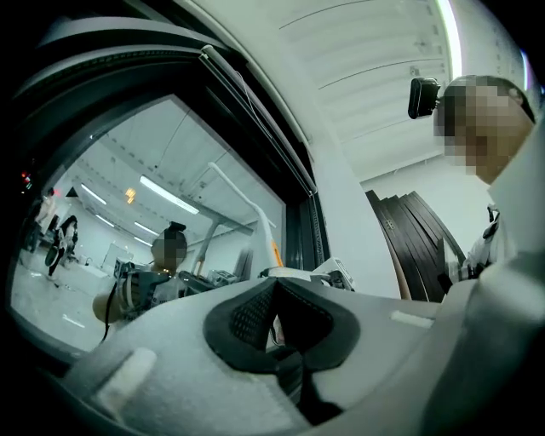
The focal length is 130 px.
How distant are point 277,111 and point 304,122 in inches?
10.43

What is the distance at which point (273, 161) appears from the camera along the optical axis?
535 millimetres

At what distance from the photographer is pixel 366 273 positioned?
1.315ft

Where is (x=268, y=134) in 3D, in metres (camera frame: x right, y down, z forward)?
(-0.024, -0.302, 0.437)

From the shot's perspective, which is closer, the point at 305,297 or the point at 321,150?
the point at 305,297

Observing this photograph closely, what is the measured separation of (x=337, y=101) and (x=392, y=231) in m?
1.367

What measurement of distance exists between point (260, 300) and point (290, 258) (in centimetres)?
51.9

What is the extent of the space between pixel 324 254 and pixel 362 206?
0.300 m

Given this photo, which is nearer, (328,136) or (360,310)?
(360,310)

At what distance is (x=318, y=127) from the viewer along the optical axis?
1.025 metres

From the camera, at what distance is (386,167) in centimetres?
150.6

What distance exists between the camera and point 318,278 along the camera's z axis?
151mm

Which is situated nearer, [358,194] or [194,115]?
[194,115]

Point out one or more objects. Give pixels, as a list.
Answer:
- squeegee (263,222)

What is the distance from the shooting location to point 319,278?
15.2 cm

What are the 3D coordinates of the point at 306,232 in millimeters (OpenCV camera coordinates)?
(146, 83, 589)

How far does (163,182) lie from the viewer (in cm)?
184.0

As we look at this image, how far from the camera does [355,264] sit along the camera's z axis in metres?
0.441
